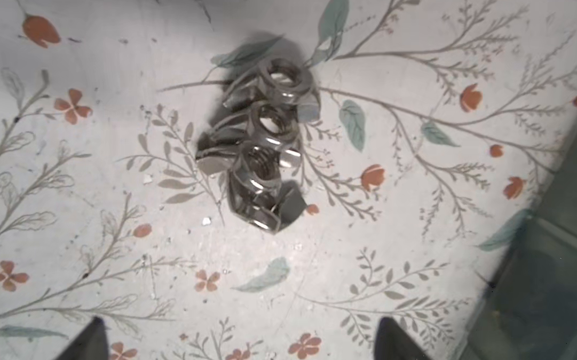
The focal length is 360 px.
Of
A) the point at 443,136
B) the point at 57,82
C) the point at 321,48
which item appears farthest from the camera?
the point at 443,136

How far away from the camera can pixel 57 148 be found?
0.13 meters

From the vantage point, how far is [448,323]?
225 mm

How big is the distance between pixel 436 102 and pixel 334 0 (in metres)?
0.06

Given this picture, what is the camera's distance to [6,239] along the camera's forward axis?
0.441 feet

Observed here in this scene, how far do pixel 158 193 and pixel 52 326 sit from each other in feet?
0.25

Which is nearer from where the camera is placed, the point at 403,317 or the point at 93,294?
the point at 93,294

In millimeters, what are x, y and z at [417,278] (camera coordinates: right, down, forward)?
(64, 46, 204)

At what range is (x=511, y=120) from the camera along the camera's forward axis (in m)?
0.18

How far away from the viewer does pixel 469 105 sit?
0.17 metres

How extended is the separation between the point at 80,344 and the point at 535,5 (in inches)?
7.78

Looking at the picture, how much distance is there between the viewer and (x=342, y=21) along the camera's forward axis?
138 mm

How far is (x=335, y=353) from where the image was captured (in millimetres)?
212

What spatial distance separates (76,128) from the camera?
12.5 cm

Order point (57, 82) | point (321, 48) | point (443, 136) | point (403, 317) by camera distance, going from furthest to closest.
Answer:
point (403, 317)
point (443, 136)
point (321, 48)
point (57, 82)

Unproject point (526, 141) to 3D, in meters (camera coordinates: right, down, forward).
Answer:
(0.111, -0.019, 0.187)

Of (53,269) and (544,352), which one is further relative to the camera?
(544,352)

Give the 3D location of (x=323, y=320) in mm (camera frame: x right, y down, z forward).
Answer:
(16, 66, 199)

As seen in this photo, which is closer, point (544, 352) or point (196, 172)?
point (196, 172)

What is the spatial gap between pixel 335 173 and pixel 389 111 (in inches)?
1.34

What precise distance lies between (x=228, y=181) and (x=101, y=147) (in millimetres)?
51

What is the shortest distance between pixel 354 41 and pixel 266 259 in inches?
3.88

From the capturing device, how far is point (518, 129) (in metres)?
0.18
